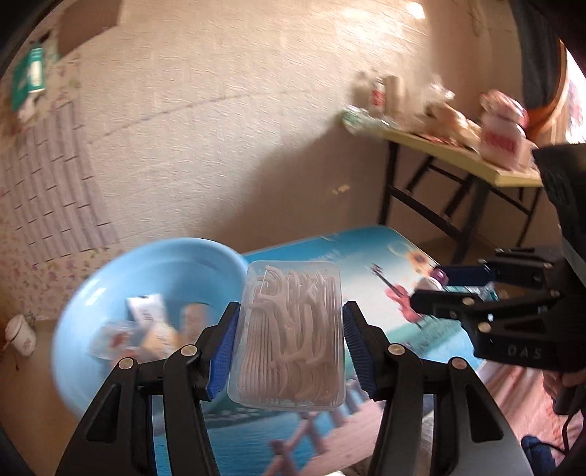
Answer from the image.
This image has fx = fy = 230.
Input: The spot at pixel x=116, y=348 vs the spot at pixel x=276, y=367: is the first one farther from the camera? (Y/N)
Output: Y
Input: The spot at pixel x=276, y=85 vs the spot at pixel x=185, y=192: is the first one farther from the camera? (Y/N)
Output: N
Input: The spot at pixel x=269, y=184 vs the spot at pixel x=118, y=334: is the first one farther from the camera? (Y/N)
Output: Y
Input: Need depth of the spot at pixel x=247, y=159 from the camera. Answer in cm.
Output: 69.4 cm
